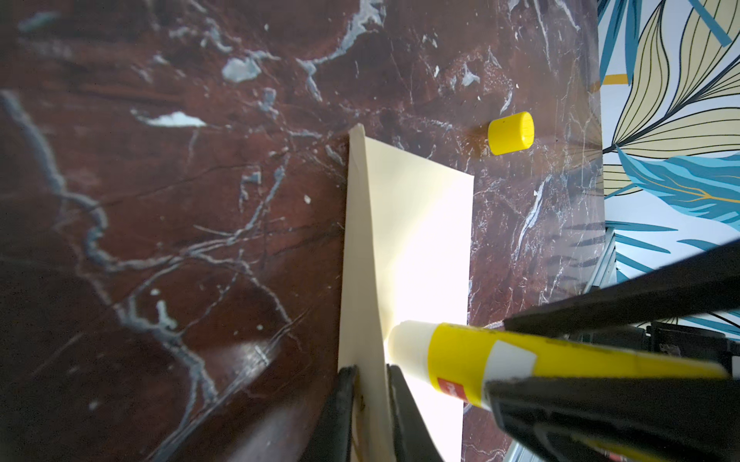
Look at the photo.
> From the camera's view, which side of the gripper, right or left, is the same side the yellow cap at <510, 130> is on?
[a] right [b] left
[a] right
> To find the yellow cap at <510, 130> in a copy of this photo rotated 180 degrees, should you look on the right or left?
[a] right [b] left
[b] left
